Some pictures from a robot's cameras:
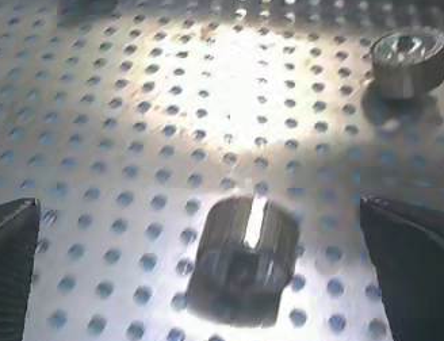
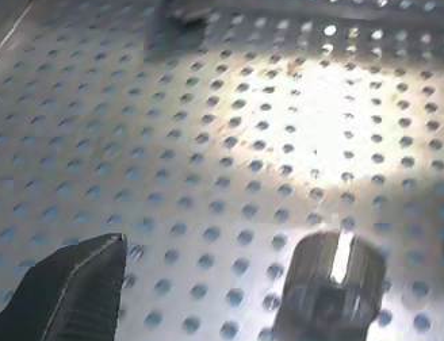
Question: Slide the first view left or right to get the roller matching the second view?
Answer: Right

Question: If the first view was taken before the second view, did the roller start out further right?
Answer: No

